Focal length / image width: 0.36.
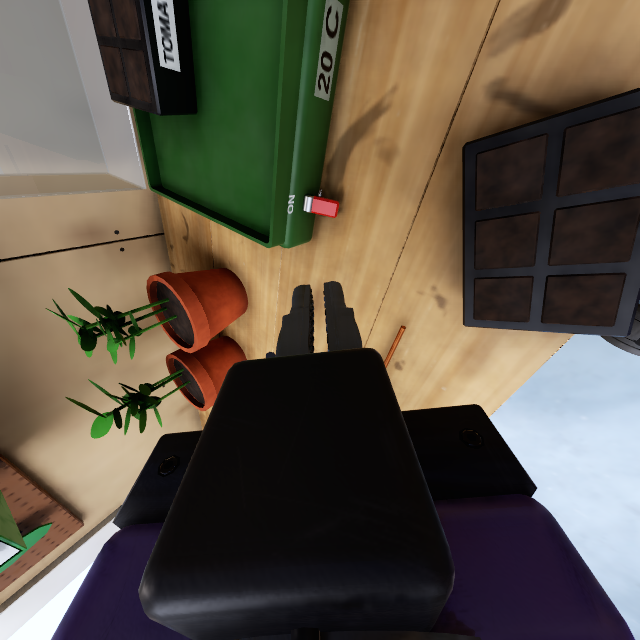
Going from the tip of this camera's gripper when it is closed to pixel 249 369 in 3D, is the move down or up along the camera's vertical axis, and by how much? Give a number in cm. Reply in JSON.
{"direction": "down", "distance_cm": 2.6}

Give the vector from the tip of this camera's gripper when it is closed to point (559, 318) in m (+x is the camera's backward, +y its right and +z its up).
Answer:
(0.001, 0.159, -0.016)

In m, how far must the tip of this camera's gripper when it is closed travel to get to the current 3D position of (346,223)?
0.143

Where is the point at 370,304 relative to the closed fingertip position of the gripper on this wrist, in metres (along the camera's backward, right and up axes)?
(-0.133, 0.061, 0.002)

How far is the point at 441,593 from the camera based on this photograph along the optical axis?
0.023m

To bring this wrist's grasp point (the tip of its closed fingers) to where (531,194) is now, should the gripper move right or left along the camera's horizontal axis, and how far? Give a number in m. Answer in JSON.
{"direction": "right", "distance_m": 0.127}

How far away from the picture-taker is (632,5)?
0.133m

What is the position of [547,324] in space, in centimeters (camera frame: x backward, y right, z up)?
(-17.3, 15.6, -0.3)

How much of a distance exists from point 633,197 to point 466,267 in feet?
0.267

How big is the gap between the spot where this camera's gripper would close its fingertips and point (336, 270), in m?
0.149

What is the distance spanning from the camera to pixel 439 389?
0.295 meters

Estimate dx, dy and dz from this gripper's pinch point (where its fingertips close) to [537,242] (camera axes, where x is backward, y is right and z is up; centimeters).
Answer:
(0.9, 13.7, 3.2)

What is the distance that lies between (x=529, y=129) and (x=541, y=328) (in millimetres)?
123

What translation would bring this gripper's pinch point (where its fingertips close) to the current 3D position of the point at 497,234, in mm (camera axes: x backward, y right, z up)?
(0, 119, 40)

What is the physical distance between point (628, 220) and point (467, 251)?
0.075m

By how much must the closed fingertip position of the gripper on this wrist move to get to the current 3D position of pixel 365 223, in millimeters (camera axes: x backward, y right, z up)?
(-96, 48, 84)

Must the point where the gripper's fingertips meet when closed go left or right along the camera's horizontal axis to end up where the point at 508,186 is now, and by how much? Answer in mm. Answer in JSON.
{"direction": "right", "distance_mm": 116}

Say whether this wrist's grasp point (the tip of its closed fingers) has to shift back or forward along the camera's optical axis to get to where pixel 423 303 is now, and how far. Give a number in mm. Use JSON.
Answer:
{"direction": "forward", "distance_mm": 96}

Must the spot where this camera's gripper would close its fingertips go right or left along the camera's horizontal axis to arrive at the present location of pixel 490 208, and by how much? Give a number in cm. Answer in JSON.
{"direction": "right", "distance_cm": 11.2}

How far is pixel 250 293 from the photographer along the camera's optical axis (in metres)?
0.429
